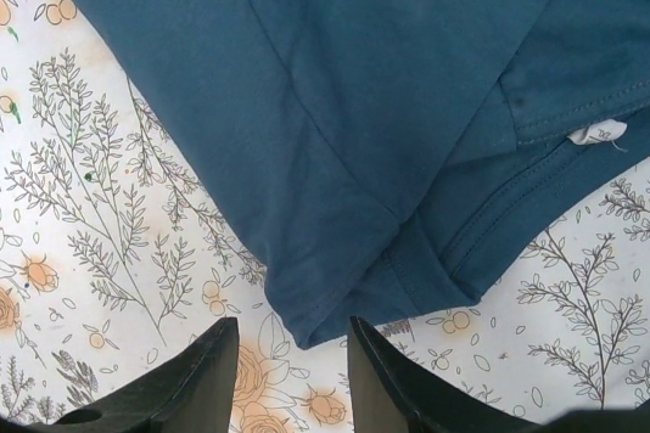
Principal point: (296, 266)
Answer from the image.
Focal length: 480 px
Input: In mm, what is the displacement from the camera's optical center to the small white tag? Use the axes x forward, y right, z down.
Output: (186, 123, -54)
